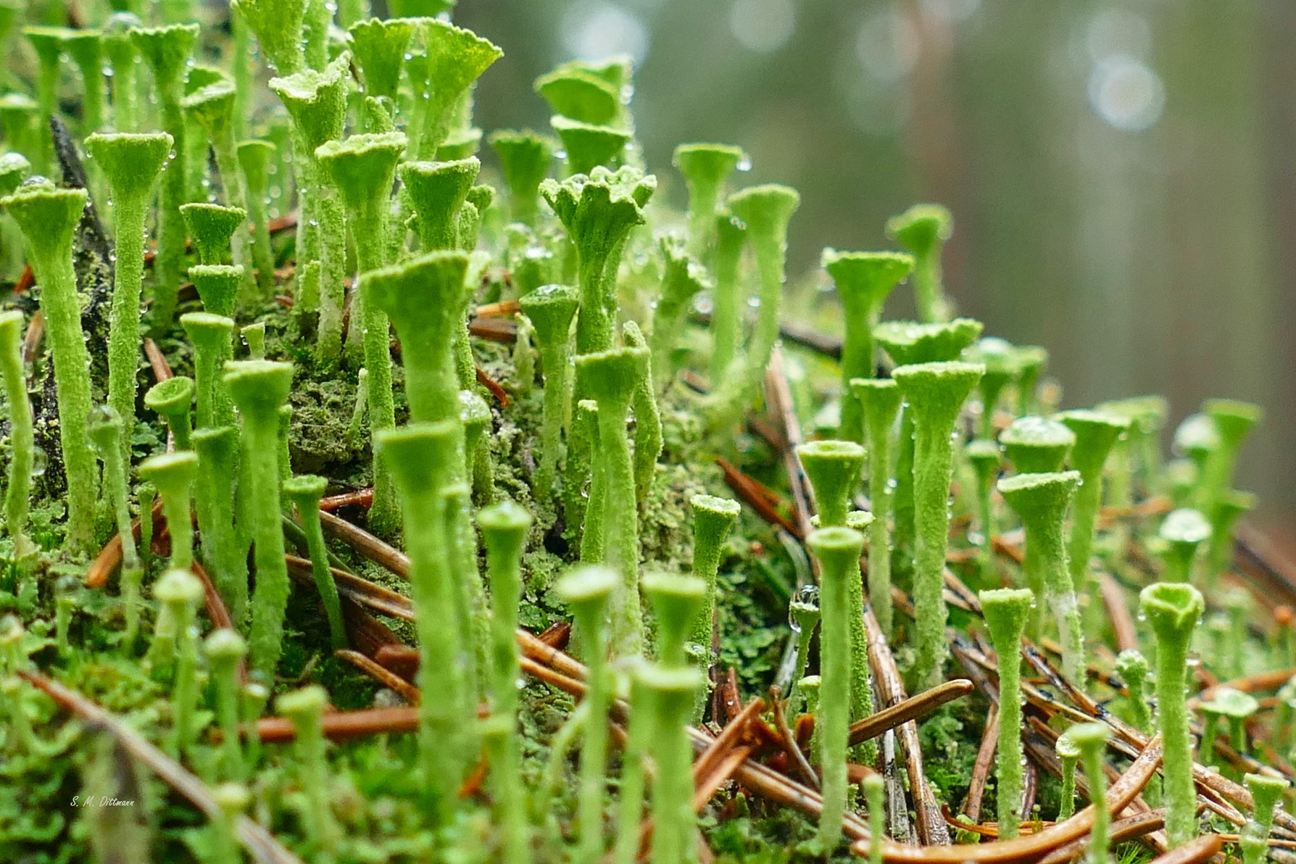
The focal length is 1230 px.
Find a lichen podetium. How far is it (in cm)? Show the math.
Location: (934, 495)
Endpoints: (926, 687), (938, 363)
Apparent size = √((938 − 926)² + (687 − 363)²) = 324 px
Real size ≈ 1.5 cm
Depth = focal length × real size ÷ apparent size = 1230 × 1.5 ÷ 324 = 5.7 cm
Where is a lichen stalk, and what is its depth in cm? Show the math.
Location: (369, 233)
Endpoints: (361, 136), (385, 532)
Apparent size = √((385 − 361)² + (532 − 136)²) = 397 px
Real size ≈ 1.6 cm
Depth = focal length × real size ÷ apparent size = 1230 × 1.6 ÷ 397 = 5.0 cm
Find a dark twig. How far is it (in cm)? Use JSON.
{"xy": [983, 766], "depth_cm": 5.5}
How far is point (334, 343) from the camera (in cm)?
5.7
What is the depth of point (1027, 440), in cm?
5.8
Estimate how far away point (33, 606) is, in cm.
4.6
